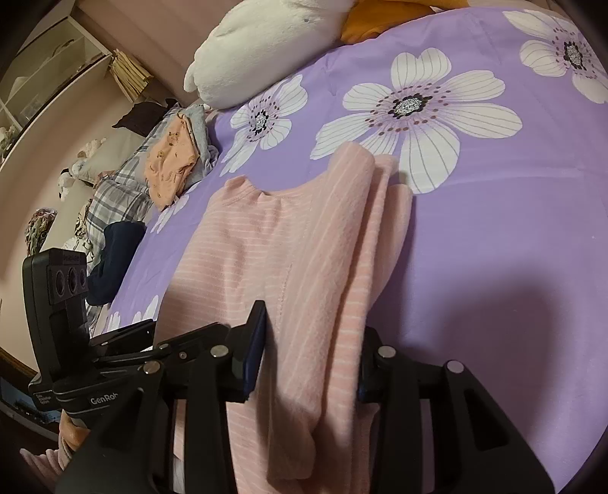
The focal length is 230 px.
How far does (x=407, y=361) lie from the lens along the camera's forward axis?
70 mm

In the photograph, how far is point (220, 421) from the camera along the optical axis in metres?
0.046

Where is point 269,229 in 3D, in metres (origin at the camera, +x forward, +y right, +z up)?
(0.176, -0.027, 0.015)

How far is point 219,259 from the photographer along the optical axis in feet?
0.559

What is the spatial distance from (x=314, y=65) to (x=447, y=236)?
37.1 centimetres

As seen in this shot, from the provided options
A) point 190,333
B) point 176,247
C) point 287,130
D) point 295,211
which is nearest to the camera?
point 190,333

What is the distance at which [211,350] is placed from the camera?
7.7cm

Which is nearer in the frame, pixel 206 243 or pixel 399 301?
pixel 399 301

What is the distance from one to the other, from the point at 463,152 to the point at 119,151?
5.063ft

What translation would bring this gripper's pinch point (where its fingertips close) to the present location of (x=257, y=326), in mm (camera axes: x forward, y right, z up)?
(-33, -22, 2)

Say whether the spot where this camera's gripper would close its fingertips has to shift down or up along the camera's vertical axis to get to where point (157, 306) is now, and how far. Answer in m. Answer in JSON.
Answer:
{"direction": "down", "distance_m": 0.055}

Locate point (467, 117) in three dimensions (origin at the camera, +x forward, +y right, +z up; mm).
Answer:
(147, 145, 118)

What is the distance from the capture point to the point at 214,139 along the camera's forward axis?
0.523 meters

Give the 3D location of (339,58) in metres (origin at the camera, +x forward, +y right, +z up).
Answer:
(0.276, 0.053, 0.300)

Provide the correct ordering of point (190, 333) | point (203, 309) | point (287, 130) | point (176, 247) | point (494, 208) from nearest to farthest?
point (494, 208), point (190, 333), point (203, 309), point (287, 130), point (176, 247)

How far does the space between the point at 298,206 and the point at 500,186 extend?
150 mm

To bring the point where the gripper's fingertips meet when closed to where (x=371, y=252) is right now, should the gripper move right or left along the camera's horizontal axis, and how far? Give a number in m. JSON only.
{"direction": "right", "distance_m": 0.025}

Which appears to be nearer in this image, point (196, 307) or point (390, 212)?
point (390, 212)

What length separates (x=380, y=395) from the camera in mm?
64

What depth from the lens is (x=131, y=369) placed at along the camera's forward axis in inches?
3.48

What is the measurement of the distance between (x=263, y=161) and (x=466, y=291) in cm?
31.1

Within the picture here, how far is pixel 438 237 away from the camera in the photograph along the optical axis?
121 mm

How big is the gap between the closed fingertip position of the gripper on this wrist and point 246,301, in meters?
0.048

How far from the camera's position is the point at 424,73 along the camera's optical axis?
0.210 meters

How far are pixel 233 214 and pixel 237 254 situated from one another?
39 mm

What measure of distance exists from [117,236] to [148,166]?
266mm

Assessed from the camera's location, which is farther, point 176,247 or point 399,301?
point 176,247
